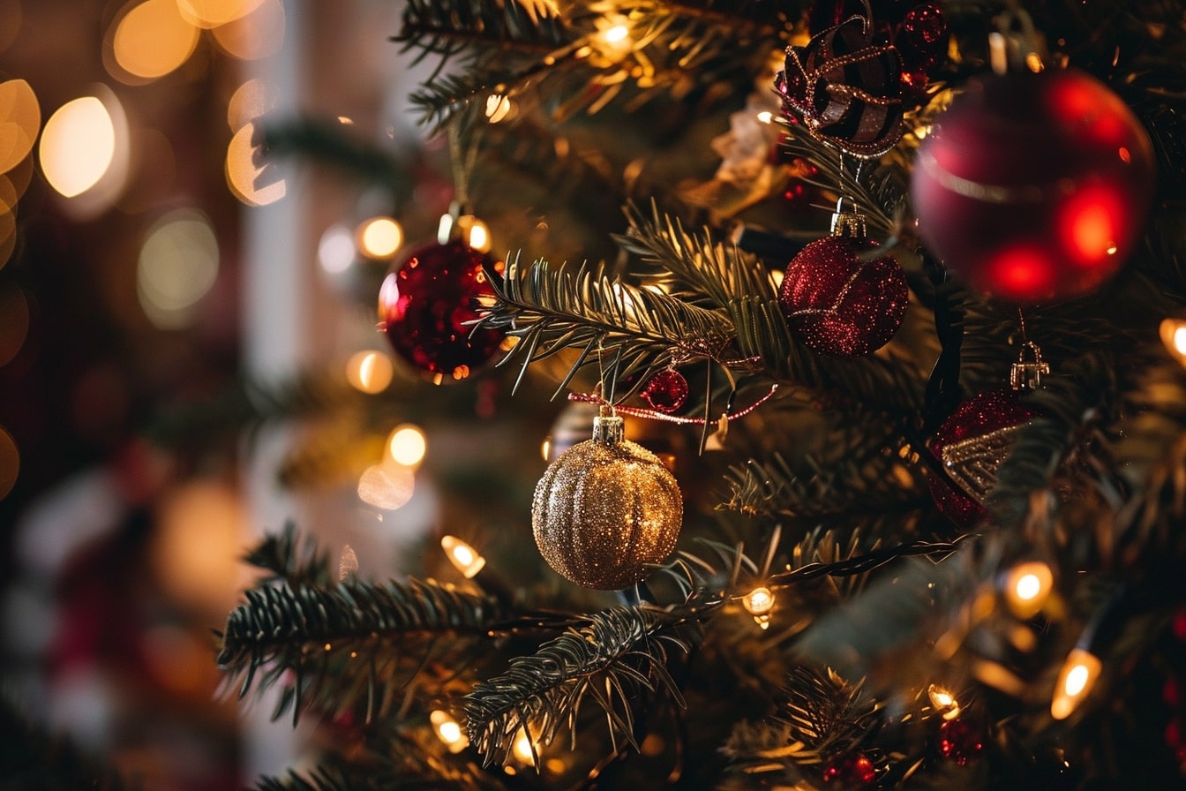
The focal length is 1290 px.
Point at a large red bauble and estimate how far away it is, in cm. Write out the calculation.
Pixel: (1034, 185)
Edge pixels: (920, 235), (1145, 135)
Size in the image = sqrt((1145 - 920)**2 + (235 - 135)**2) = 246 px
True size ~ 7.4 cm
Distance from the camera = focal length * true size / size in the image = 1290 * 7.4 / 246 = 38.8 cm
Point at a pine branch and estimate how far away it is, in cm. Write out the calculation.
Pixel: (345, 639)
Edge pixels: (217, 659), (502, 615)
Size in the image = sqrt((502 - 217)**2 + (659 - 615)**2) = 288 px
True size ~ 12.4 cm
Distance from the camera = focal length * true size / size in the image = 1290 * 12.4 / 288 = 55.5 cm
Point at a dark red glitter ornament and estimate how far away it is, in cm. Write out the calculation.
Pixel: (439, 310)
Edge pixels: (431, 244), (447, 379)
Size in the image = sqrt((447 - 431)**2 + (379 - 244)**2) = 136 px
True size ~ 6.5 cm
Distance from the camera = focal length * true size / size in the image = 1290 * 6.5 / 136 = 61.7 cm
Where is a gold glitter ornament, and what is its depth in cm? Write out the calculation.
Pixel: (606, 510)
Edge pixels: (589, 587), (621, 418)
Size in the image = sqrt((621 - 589)**2 + (587 - 418)**2) = 172 px
True size ~ 6.7 cm
Distance from the camera = focal length * true size / size in the image = 1290 * 6.7 / 172 = 50.2 cm
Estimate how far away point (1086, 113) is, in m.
0.387
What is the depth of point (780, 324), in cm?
49.6
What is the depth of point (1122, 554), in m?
0.371
